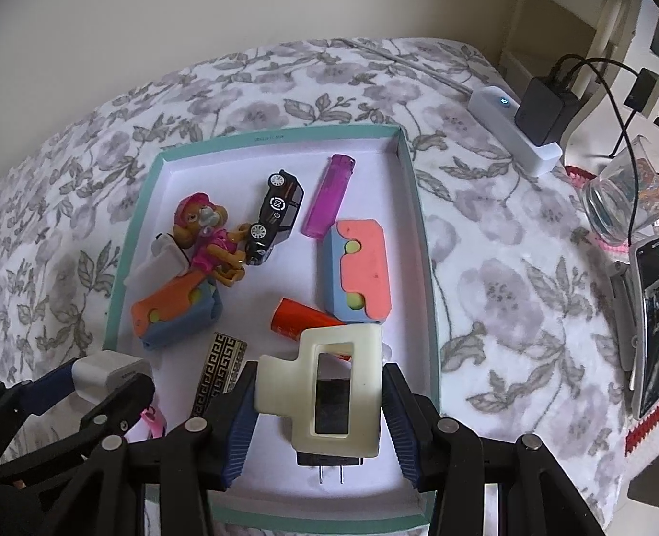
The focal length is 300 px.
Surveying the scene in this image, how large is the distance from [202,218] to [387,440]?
195 millimetres

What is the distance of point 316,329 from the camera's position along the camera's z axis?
11.7 cm

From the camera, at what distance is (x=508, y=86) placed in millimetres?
309

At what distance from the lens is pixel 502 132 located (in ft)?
0.82

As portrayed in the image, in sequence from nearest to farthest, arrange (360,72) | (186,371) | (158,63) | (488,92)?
1. (186,371)
2. (488,92)
3. (360,72)
4. (158,63)

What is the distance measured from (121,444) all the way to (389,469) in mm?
157

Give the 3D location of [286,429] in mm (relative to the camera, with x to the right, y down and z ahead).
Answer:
(-27, 102, 166)

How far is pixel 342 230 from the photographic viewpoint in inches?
7.72

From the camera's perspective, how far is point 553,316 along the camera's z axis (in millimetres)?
184

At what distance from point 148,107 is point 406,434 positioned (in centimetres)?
48.1

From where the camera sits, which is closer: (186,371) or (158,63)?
(186,371)

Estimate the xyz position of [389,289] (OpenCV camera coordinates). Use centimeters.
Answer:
(3.7, 1.3, 18.2)

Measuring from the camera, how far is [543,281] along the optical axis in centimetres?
19.5

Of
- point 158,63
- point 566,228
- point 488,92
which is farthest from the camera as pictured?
point 158,63

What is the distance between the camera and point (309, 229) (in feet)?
0.69

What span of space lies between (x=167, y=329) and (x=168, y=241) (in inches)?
2.38

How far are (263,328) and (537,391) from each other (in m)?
0.21

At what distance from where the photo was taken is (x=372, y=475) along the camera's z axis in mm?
151

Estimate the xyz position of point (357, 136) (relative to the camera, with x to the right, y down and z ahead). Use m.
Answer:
(0.025, -0.114, 0.237)

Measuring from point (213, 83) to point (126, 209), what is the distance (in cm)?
21.4

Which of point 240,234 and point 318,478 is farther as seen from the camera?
point 240,234

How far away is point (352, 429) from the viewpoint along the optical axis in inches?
3.67
